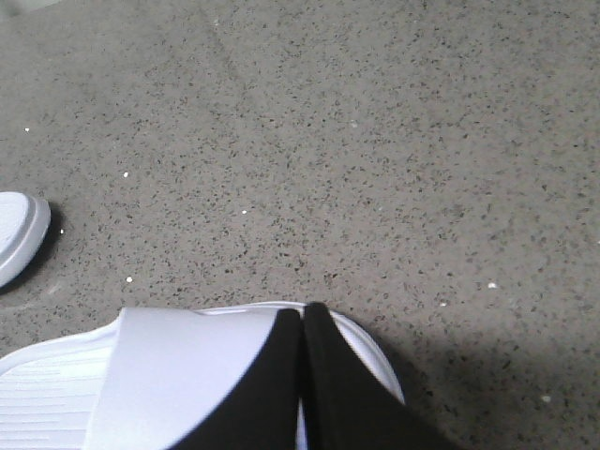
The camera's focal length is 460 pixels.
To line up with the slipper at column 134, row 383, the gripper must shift left.
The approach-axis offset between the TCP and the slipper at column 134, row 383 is 2 inches.
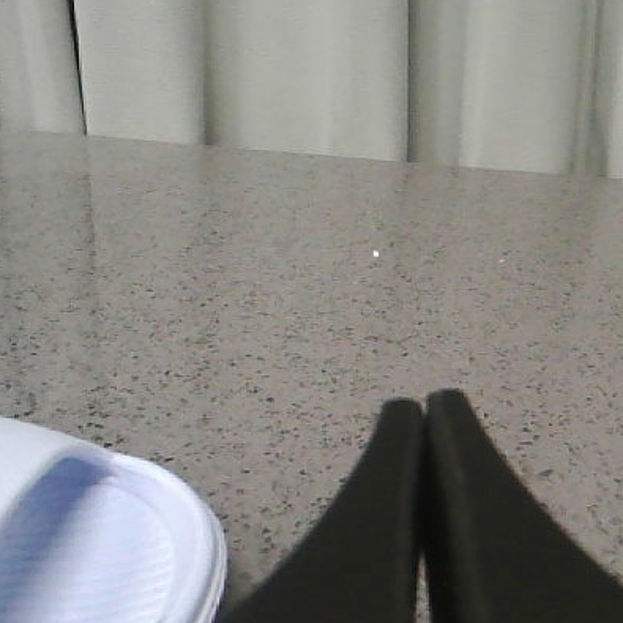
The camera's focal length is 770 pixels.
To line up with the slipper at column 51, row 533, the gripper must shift left.
